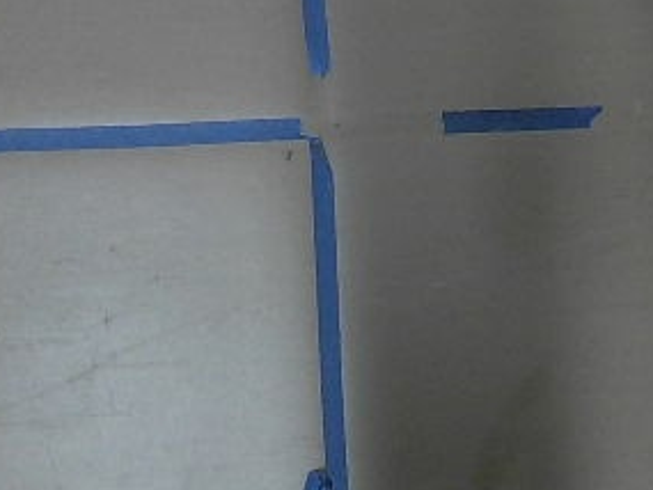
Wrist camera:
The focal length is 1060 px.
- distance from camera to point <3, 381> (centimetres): 50.1
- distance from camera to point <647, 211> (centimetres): 49.0
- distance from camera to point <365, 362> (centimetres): 49.9
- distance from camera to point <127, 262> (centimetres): 49.5
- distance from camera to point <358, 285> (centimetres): 49.5
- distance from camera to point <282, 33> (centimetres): 48.4
